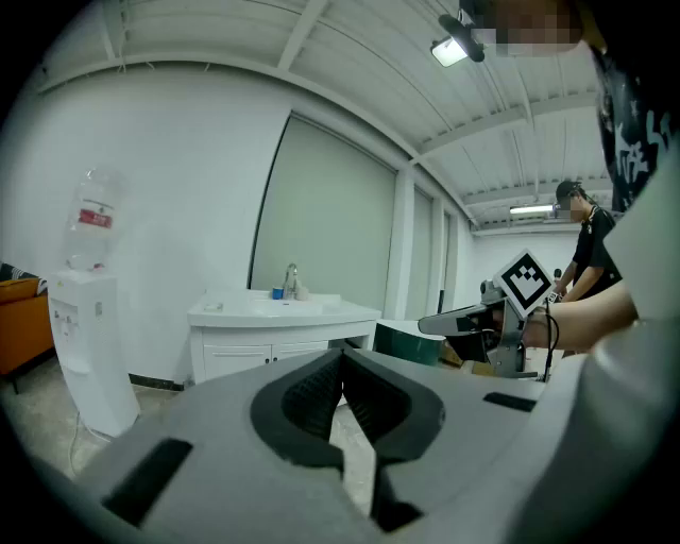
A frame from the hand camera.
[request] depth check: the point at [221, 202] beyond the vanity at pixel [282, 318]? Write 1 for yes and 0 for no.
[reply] 1
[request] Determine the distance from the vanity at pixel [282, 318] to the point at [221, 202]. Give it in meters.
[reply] 0.92
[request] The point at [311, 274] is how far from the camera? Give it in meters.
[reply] 1.45
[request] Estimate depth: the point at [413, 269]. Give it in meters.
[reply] 2.29
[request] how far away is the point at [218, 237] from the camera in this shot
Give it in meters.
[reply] 0.91
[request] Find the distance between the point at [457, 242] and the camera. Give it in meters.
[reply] 2.78
